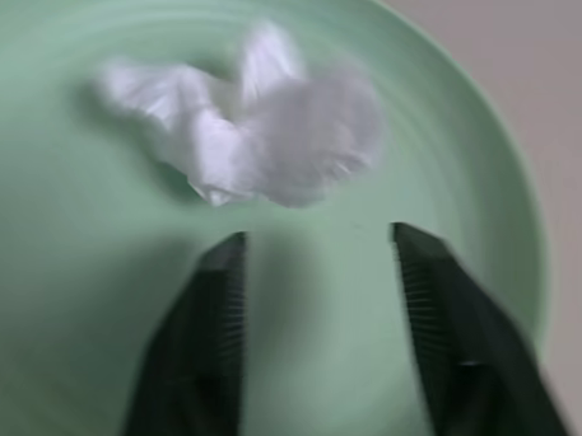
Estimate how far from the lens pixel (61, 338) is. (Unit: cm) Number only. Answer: 13.1
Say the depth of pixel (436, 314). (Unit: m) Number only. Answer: 0.099
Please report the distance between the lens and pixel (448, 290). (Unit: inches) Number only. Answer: 3.9
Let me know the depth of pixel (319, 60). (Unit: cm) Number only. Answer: 19.1
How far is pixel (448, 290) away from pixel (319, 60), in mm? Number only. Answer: 120
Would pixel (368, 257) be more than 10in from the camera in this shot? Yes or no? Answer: no
